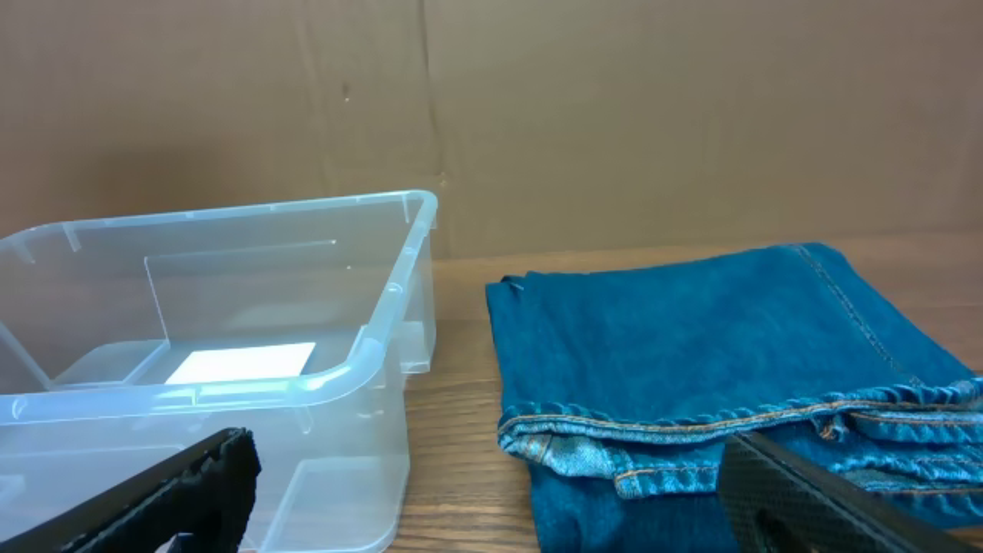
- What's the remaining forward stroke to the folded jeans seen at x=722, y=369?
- About 17.9 centimeters.
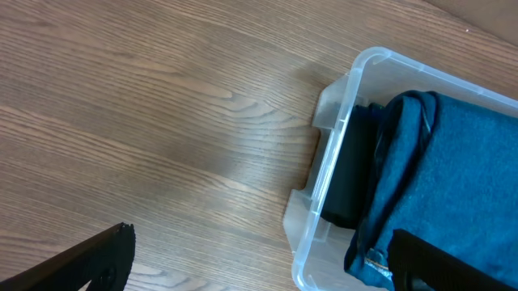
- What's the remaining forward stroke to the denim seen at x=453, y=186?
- About 17.0 centimeters.
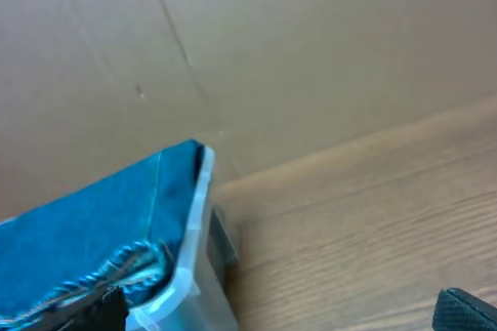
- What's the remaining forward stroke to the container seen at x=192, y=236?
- About 16.3 centimeters.
